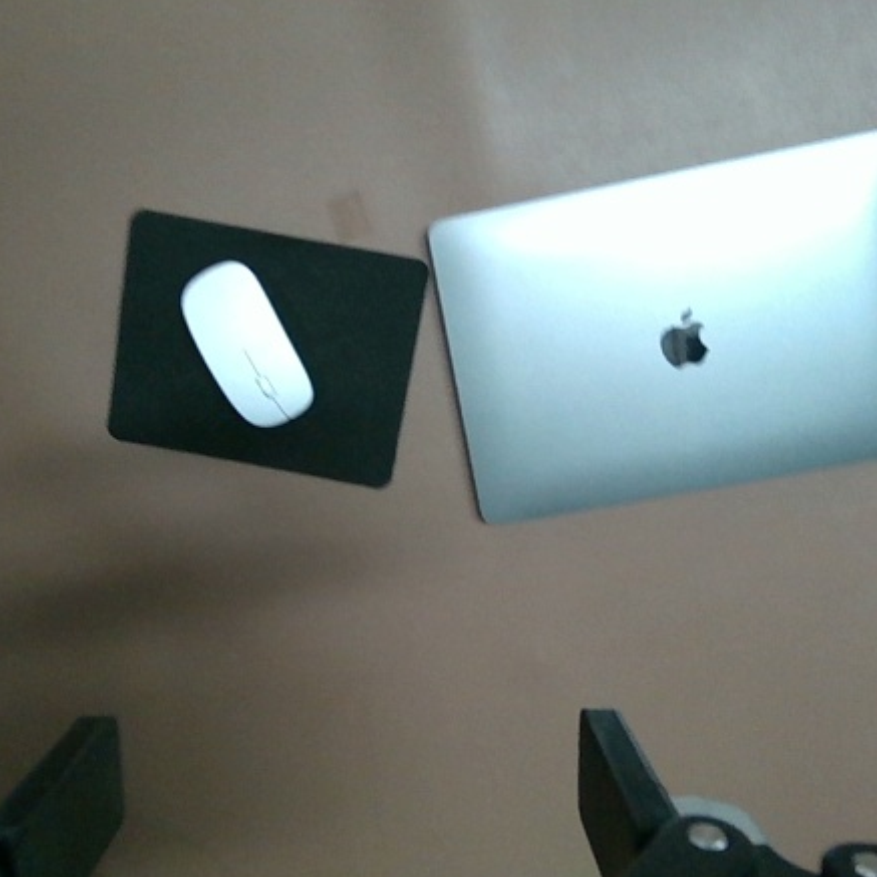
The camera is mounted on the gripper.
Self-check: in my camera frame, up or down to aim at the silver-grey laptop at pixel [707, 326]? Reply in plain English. To aim directly at the silver-grey laptop at pixel [707, 326], the end effector must shift, in its own camera frame, up.
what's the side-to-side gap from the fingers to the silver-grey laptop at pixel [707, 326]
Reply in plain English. The left-right offset of the silver-grey laptop at pixel [707, 326] with respect to the end effector is 0.209 metres right.
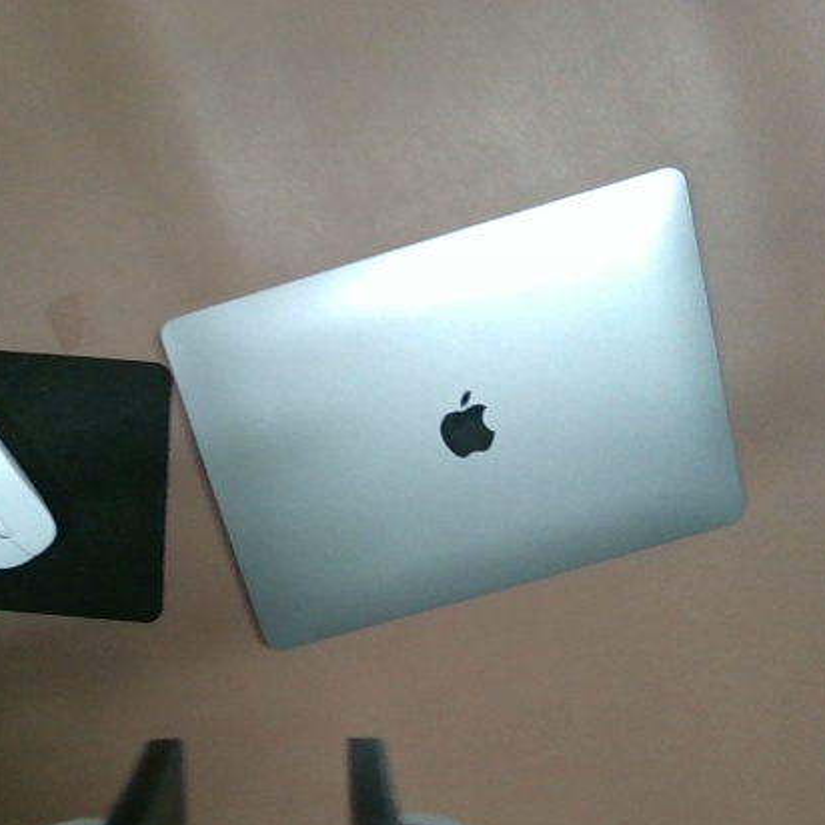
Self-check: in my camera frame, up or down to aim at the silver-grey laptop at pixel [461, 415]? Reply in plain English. To aim directly at the silver-grey laptop at pixel [461, 415], the end effector must shift, in its own camera frame, up.
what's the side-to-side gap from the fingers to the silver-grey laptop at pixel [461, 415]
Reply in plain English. The left-right offset of the silver-grey laptop at pixel [461, 415] with respect to the end effector is 0.095 metres right.
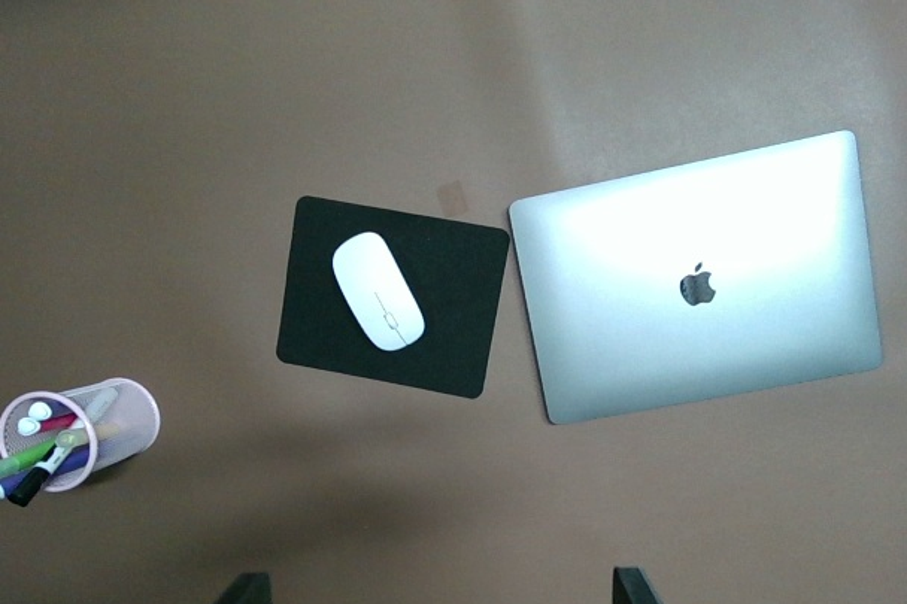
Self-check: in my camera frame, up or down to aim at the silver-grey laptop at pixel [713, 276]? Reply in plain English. To aim directly at the silver-grey laptop at pixel [713, 276], the end effector must shift, in its own camera frame, up.
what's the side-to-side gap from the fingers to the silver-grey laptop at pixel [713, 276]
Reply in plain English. The left-right offset of the silver-grey laptop at pixel [713, 276] with respect to the end effector is 0.217 metres right.
